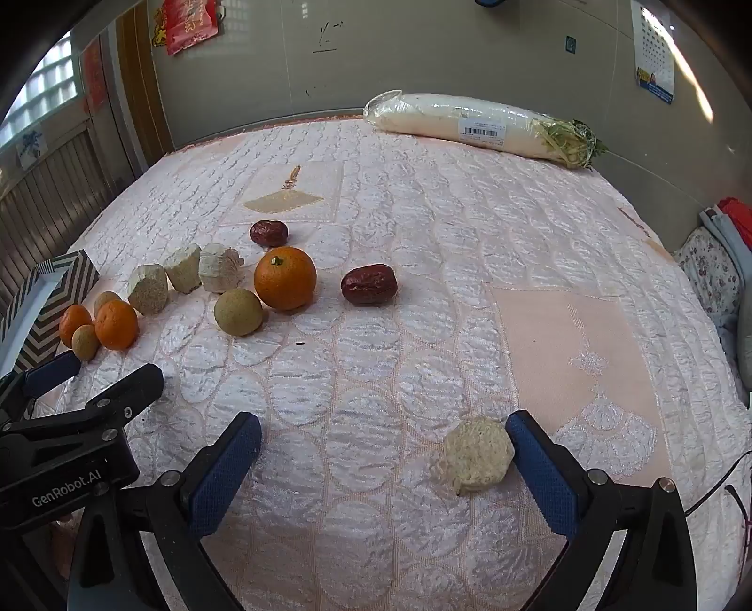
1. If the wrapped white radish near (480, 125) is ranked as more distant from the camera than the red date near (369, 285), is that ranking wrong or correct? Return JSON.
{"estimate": "correct"}
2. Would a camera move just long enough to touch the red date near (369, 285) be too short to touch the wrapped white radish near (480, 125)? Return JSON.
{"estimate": "yes"}
